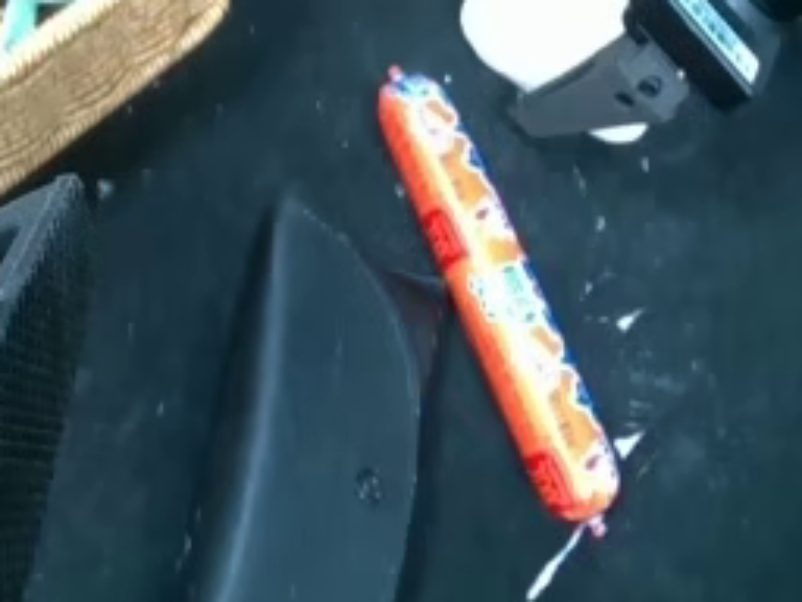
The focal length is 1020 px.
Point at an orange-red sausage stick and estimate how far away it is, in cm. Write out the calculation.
Pixel: (484, 264)
Endpoints: (462, 316), (537, 283)
Size in the image = sqrt((537 - 462)^2 + (316 - 283)^2) = 82 px
Actual size ≈ 2.7 cm
Depth = focal length * actual size / size in the image = 1020 * 2.7 / 82 = 33.6 cm
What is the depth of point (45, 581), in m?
0.300
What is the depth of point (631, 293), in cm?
37.3
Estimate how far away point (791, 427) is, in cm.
36.4
